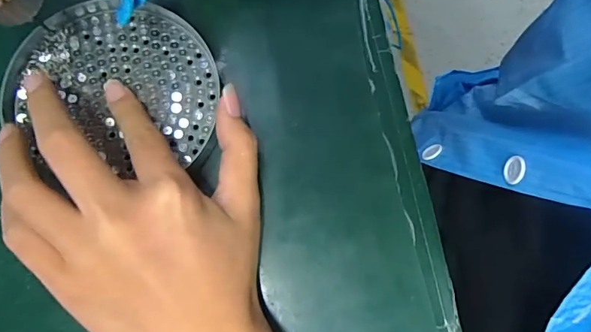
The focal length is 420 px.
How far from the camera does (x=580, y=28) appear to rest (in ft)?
0.792

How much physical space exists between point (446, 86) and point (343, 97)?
12.62 inches

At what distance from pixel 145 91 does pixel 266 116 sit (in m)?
0.070

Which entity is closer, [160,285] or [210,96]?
[160,285]

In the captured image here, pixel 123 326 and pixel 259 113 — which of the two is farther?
pixel 259 113

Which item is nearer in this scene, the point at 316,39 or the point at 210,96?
the point at 210,96

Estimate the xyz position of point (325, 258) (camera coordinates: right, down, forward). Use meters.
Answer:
(0.017, 0.052, 0.240)

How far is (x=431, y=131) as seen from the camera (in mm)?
416

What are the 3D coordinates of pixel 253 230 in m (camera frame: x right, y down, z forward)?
(-0.022, 0.034, 0.219)

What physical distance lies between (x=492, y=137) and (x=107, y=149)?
27.8cm

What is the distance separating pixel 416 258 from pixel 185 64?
17.3cm

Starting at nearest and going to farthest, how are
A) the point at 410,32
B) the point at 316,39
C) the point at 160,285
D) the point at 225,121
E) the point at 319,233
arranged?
1. the point at 160,285
2. the point at 225,121
3. the point at 319,233
4. the point at 316,39
5. the point at 410,32

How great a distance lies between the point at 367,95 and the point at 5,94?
0.666 ft

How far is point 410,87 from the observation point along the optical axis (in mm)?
1067

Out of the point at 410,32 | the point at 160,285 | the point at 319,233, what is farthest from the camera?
the point at 410,32

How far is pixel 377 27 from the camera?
263 mm

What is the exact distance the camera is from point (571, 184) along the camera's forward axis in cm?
25.3

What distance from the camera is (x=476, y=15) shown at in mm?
1088

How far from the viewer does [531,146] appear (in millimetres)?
289

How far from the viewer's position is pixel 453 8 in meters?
1.090

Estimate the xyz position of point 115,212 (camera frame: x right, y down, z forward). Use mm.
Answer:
(-75, 19, 176)

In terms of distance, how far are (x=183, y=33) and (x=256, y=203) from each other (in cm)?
10.9

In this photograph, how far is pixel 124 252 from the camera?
18.0 centimetres
